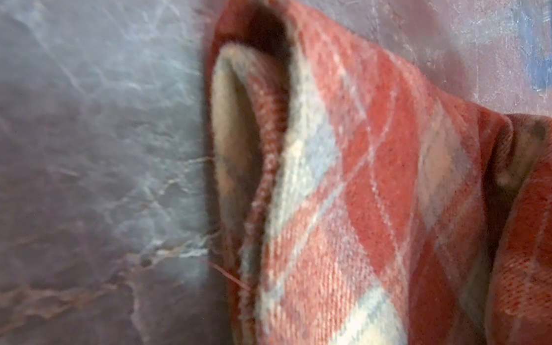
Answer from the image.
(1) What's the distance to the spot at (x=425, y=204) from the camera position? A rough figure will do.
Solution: 0.13 m
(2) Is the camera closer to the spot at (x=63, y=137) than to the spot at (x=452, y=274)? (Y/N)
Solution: Y
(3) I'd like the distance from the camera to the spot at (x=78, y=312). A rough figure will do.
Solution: 0.07 m
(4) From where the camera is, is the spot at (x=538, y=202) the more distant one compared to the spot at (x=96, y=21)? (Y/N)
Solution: Y
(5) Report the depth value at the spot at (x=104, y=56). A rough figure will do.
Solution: 0.07 m
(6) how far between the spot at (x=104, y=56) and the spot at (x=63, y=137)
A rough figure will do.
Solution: 0.02 m
